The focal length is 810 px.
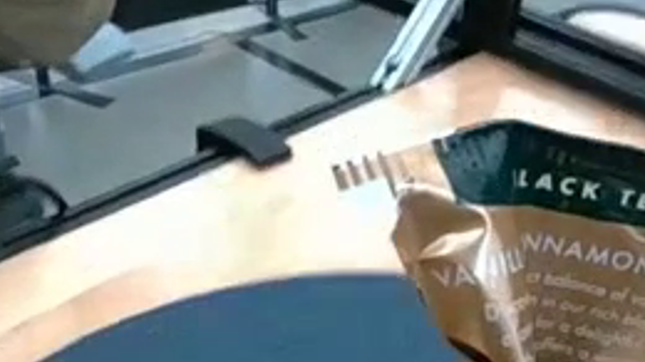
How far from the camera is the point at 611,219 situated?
0.092 meters

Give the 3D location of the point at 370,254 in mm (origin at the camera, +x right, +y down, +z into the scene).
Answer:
(26, 38, 410)

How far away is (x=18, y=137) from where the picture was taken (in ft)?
7.006

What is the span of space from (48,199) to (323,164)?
0.150 metres

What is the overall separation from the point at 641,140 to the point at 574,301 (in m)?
0.467

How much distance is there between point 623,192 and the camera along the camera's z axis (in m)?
0.091

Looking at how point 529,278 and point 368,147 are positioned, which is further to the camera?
point 368,147

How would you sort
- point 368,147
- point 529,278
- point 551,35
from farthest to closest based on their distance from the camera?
point 551,35, point 368,147, point 529,278

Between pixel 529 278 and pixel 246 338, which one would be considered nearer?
pixel 529 278

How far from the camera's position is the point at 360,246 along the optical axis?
41.5 centimetres

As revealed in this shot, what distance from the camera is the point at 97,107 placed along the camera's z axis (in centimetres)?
227.9

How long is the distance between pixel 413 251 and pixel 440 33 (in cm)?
51.6

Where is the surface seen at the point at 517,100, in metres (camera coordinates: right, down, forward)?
(0.140, -0.057, 0.564)

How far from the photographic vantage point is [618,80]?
1.839 ft

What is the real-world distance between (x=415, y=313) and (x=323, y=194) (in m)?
0.115

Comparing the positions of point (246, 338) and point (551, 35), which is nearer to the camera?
point (246, 338)

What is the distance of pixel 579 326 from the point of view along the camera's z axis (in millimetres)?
95

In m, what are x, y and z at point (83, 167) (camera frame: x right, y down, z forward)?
(-0.557, -0.027, 2.009)

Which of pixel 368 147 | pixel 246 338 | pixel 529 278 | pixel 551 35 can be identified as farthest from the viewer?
pixel 551 35

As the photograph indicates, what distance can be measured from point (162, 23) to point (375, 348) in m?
2.389

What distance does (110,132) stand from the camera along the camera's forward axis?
2.173m

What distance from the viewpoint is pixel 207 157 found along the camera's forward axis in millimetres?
485

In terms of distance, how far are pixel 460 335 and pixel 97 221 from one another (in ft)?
1.198
